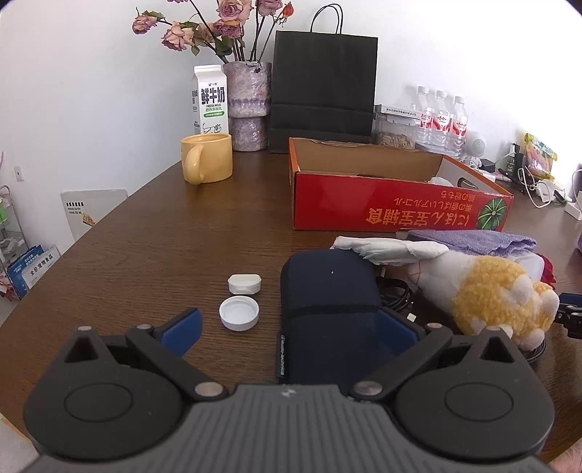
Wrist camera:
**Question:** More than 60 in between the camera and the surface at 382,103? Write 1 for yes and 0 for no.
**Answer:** 0

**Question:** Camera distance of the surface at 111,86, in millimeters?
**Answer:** 663 mm

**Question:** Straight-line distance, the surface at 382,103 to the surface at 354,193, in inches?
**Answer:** 21.6 in

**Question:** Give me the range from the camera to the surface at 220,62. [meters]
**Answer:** 0.639 m

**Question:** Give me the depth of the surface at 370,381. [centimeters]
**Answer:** 6.2 cm

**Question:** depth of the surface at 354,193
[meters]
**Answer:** 0.293 m

